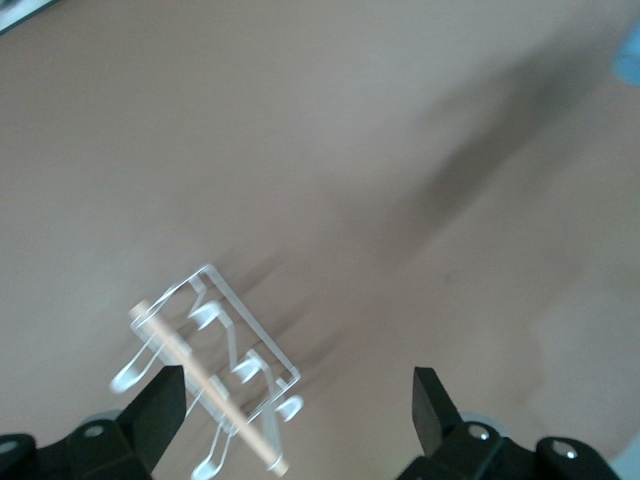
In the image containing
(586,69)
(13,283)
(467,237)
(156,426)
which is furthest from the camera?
(586,69)

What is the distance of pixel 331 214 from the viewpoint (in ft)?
2.021

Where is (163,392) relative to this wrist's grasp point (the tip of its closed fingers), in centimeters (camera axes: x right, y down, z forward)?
(-4.3, -1.2, -3.5)

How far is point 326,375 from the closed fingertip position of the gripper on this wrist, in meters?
0.481

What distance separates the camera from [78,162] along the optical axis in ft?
1.755

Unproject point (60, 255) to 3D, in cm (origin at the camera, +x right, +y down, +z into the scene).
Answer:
(-36.5, 1.6, 53.4)

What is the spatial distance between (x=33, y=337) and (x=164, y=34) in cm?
46.4

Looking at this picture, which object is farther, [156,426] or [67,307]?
[67,307]

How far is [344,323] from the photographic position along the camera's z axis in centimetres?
62.6

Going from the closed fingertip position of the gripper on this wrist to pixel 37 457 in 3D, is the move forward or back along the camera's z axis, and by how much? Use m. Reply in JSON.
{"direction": "back", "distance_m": 0.065}

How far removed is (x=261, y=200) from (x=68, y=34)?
1.131 ft

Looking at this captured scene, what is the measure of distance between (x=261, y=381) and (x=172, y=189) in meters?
0.320

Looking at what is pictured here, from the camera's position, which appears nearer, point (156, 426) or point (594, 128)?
point (156, 426)

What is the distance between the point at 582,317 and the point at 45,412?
0.905 meters

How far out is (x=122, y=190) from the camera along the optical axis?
0.548m

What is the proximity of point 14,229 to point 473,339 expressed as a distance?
0.725 m

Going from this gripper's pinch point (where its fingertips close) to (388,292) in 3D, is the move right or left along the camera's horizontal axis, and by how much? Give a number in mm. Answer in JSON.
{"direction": "right", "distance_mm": 118}

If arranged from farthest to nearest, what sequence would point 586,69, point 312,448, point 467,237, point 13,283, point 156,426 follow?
point 586,69 → point 467,237 → point 312,448 → point 13,283 → point 156,426

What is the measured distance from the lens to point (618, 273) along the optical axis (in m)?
0.744

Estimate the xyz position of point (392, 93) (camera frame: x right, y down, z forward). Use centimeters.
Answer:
(11.4, -24.7, 63.3)

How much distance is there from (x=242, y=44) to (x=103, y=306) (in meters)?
0.434

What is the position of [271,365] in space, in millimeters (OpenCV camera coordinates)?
(-80, 188, 602)

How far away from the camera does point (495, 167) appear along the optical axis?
2.225ft

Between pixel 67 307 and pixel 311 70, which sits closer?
pixel 67 307

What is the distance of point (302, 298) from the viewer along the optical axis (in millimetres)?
610

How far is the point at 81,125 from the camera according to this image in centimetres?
53.5

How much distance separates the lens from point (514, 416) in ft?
2.302
